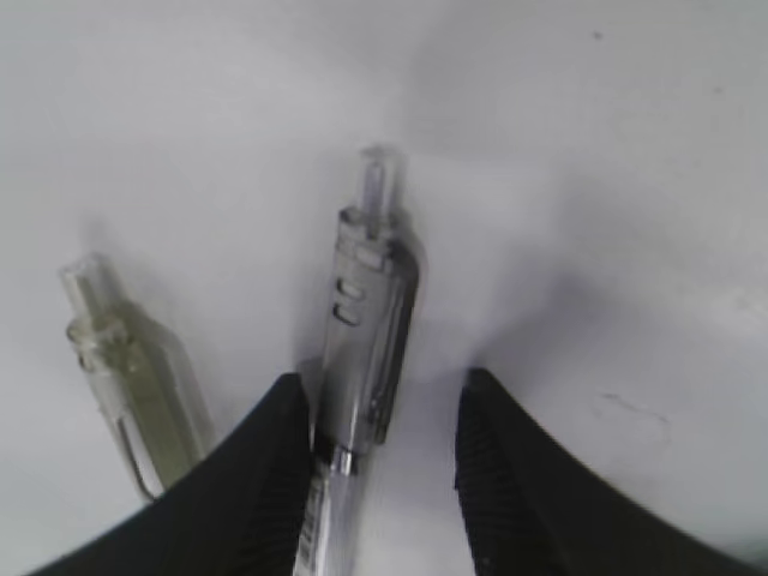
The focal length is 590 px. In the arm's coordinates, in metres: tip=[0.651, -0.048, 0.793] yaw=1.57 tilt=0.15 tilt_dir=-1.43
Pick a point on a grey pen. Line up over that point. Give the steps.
Grey pen: pixel (365, 315)
Spot straight below the gripper: (380, 388)
Offset right in the picture ≈ -0.001 m
Offset up in the picture ≈ 0.023 m
Picture right, in the arm's axes = (cos(yaw), sin(yaw)) = (cos(1.57), sin(1.57)) = (0.001, 1.000)
Picture up, in the arm's axes = (-sin(yaw), cos(yaw)) = (-1.000, 0.001)
Move = offset right × picture right + offset up × picture up = -0.001 × (0.001, 1.000) + 0.023 × (-1.000, 0.001) = (-0.023, -0.001) m
New position = tip + move = (0.651, -0.048) + (-0.023, -0.001) = (0.628, -0.049) m
Distance to move = √((-0.023)² + (-0.001)²) = 0.023 m
Lined up before the move (within 0.02 m)? 0.023 ≥ 0.02, so no
